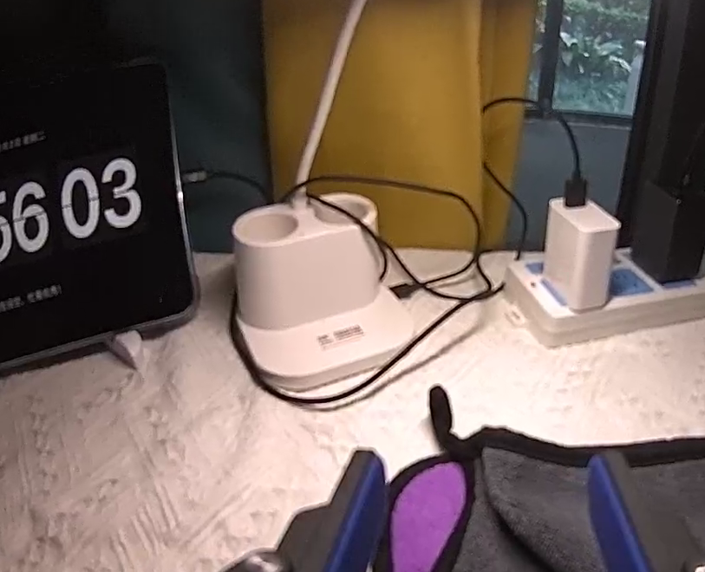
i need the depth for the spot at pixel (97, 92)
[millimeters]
approximately 323 mm
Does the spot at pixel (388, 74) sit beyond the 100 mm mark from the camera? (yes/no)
yes
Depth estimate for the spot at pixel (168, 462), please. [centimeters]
approximately 25.6 cm
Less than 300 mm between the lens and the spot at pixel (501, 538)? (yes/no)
yes
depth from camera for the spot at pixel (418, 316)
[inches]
approximately 13.9 in
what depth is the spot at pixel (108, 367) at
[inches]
approximately 12.8 in
